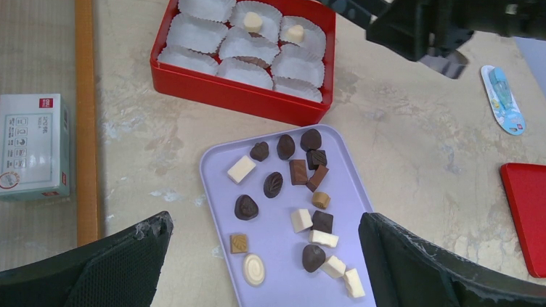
Which side of the photo is the white carton at (x=33, y=139) not on, right or left? Return JSON.
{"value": "right"}
Going by the picture, should the white carton at (x=33, y=139) be shifted left or right to make it less off-centre? Return JSON.
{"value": "right"}
Would cropping away the right half of the photo leave the part of the red box at (x=186, y=83) in it? Return JSON.
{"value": "yes"}
